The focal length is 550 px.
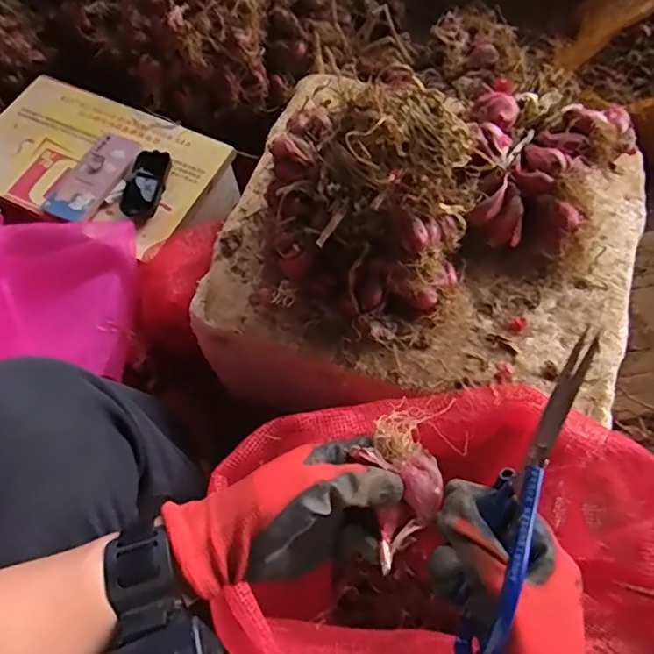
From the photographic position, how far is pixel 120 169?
2.768ft

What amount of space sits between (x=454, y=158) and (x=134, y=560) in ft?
1.310

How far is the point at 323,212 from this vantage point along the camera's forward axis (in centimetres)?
53.4

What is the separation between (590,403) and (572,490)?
0.087 m

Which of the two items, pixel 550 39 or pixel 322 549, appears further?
pixel 550 39

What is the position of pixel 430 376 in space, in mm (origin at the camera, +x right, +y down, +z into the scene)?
(104, 50, 552)

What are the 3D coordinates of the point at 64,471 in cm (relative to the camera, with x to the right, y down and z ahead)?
(-16.9, 9.3, 35.4)

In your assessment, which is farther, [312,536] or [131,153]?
[131,153]

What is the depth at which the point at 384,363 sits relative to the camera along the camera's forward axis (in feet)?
1.836

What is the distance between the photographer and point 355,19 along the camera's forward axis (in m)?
1.096

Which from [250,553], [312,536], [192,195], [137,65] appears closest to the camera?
[250,553]

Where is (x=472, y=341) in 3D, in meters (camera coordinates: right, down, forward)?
(0.150, 0.015, 0.564)

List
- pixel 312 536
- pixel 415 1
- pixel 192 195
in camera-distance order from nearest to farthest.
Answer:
pixel 312 536
pixel 192 195
pixel 415 1

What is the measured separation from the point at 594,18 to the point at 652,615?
1218 mm

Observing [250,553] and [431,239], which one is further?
[431,239]

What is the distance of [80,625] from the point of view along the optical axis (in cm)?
29.5

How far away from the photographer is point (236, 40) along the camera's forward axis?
0.915 meters

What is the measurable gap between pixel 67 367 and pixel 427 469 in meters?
0.269

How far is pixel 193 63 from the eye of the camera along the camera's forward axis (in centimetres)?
90.7

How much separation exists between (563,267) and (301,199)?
290mm

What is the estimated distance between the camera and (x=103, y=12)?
3.341ft

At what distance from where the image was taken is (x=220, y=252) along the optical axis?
0.634 meters
